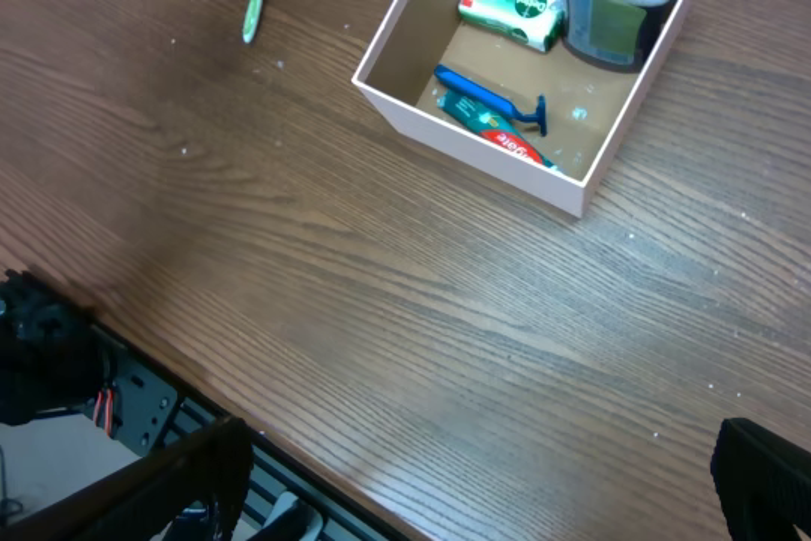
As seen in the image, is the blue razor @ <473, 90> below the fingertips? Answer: no
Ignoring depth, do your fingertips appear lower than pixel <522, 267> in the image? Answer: yes
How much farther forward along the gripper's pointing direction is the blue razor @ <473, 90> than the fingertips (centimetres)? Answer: 37.2 cm
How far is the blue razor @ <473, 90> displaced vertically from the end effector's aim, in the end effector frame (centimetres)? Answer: up by 3.6 cm
